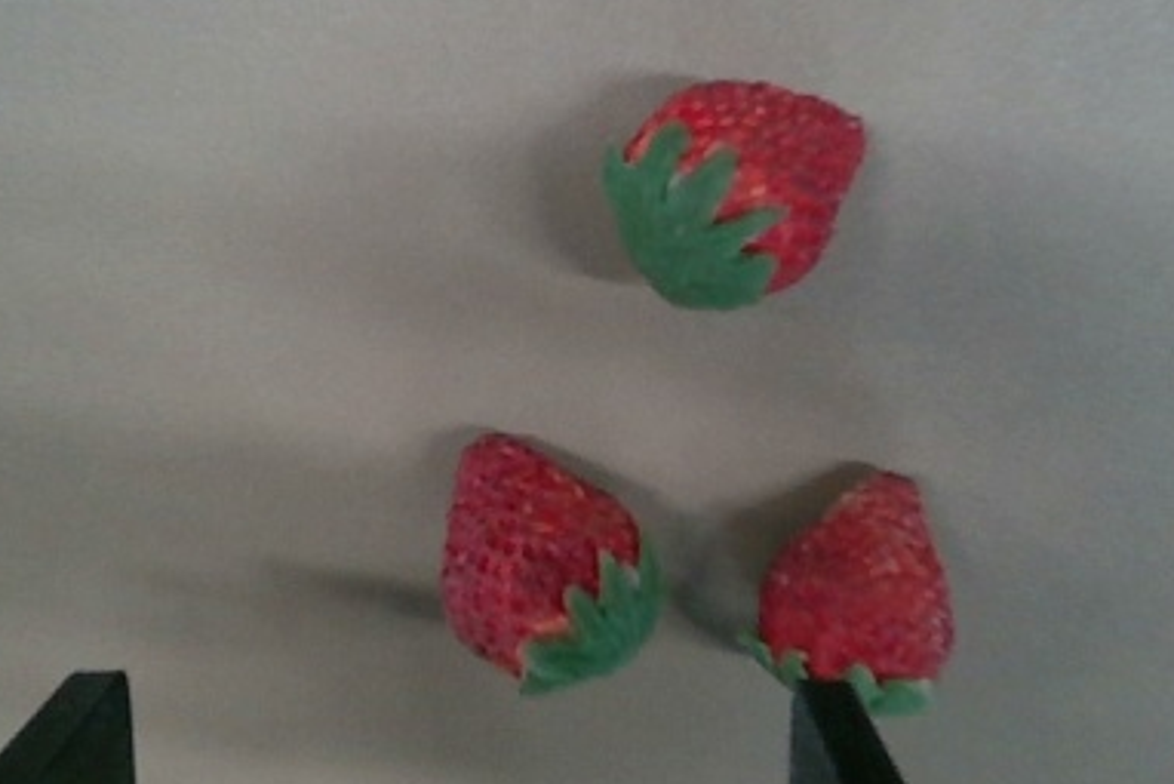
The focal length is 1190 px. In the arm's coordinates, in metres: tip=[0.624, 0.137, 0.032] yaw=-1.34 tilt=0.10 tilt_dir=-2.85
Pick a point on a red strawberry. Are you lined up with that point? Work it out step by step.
Red strawberry: at (548, 564)
Where the gripper would land: (478, 652)
Error right in the image ≈ 0.010 m
Error up in the image ≈ 0.014 m
Image right, in the arm's axes = (cos(yaw), sin(yaw)) = (cos(-1.34), sin(-1.34)) = (0.229, -0.973)
Image up, in the arm's axes = (-sin(yaw), cos(yaw)) = (0.973, 0.229)
Move = error right * image right + error up * image up = 0.010 * (0.229, -0.973) + 0.014 * (0.973, 0.229) = (0.016, -0.007) m
New position = tip + move = (0.624, 0.137) + (0.016, -0.007) = (0.640, 0.130) m
Length of the move = sqrt(0.016^2 + (-0.007)^2) = 0.017 m
Lined up (within 0.02 m)? 0.017 < 0.02, so yes
